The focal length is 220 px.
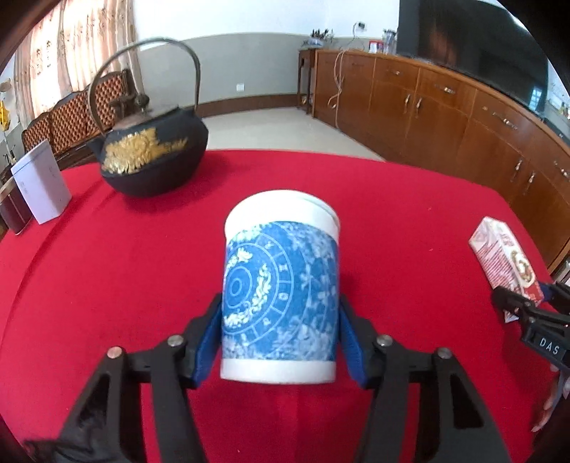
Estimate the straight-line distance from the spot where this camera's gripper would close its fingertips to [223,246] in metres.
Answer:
0.073

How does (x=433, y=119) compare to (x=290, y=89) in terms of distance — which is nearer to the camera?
(x=433, y=119)

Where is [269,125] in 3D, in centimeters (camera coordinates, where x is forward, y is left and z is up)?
(174.2, 8.5, 105.3)

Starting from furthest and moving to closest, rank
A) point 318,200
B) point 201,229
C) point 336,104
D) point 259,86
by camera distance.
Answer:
point 259,86, point 336,104, point 201,229, point 318,200

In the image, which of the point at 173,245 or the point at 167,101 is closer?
the point at 173,245

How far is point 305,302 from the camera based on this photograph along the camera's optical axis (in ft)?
0.273

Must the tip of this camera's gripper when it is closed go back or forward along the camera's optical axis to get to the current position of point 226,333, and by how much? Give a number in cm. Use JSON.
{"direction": "back", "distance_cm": 4.4}

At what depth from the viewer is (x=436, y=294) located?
0.141 m

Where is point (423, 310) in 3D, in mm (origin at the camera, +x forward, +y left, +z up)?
(133, -109, -50)

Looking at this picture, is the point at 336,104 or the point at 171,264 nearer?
the point at 171,264

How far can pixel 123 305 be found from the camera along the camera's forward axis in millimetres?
135

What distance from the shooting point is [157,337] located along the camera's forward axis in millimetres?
121

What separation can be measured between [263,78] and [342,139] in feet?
4.080

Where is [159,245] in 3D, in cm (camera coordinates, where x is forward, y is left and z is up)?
(17.8, 10.9, -0.2)

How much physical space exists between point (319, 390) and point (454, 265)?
17.0 cm

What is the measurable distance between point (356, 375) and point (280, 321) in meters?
0.038

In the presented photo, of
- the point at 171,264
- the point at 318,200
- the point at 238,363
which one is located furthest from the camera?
the point at 171,264

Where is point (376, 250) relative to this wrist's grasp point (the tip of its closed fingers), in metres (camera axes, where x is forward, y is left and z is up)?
(0.043, -0.084, 0.028)

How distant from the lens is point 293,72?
190.1 centimetres

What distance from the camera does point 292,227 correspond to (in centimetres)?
9.6

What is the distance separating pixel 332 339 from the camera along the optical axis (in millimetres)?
85

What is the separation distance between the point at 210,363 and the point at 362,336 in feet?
0.211

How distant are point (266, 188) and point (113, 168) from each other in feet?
0.583

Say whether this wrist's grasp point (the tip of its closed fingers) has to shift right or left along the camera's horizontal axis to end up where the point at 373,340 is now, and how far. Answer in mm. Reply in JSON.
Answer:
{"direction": "right", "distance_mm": 38}

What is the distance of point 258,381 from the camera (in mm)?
71

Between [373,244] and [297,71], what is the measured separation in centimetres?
261.4

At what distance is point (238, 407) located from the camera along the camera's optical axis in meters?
0.095
